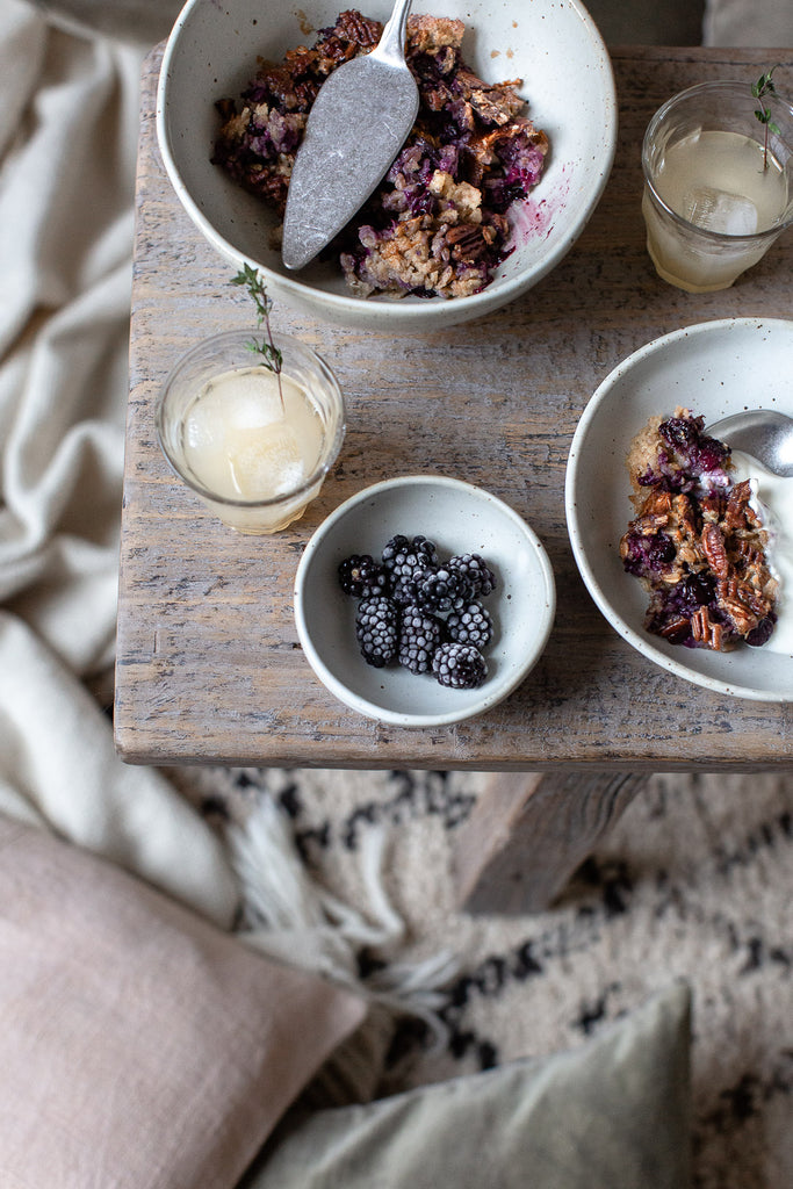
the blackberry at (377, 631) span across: 1.8 cm.
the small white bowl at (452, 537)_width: 11.0 cm.
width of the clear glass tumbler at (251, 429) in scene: 8.0 cm.
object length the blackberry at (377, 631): 3.0 cm.
